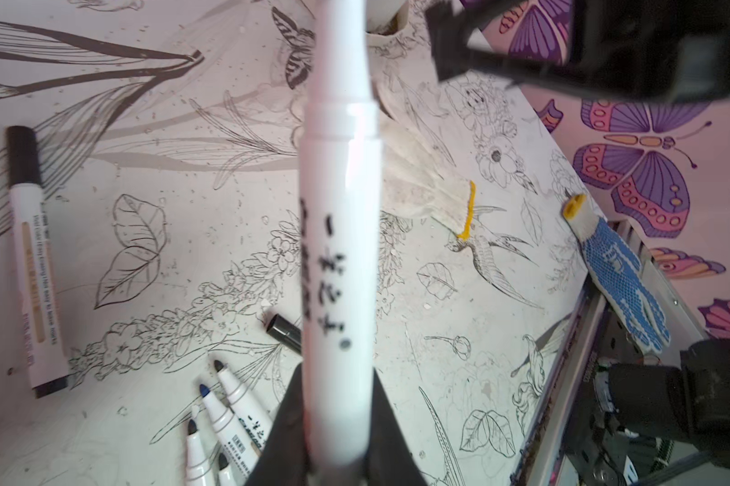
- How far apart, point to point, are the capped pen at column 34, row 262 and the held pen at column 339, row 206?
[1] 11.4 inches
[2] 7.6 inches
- [2]
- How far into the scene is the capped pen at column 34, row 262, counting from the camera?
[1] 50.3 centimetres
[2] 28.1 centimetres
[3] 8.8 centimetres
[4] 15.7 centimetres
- [4]
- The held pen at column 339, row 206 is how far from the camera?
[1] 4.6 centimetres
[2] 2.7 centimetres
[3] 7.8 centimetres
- [1]
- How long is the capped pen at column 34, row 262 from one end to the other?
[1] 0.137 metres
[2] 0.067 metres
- [1]
